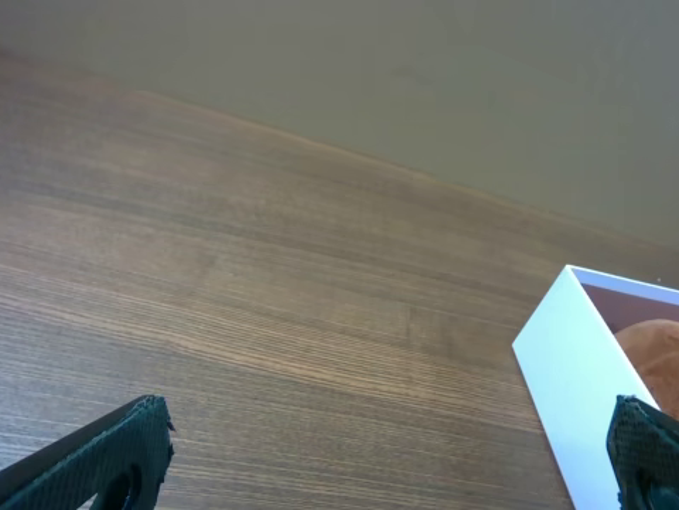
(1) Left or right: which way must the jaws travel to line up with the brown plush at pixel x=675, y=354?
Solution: Right, I think.
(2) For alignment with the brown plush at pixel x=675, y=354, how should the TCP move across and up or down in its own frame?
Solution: Move the gripper 0.197 m to the right and 0.128 m down.
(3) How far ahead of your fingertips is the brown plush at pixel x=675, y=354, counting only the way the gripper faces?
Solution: 0.183 m more.
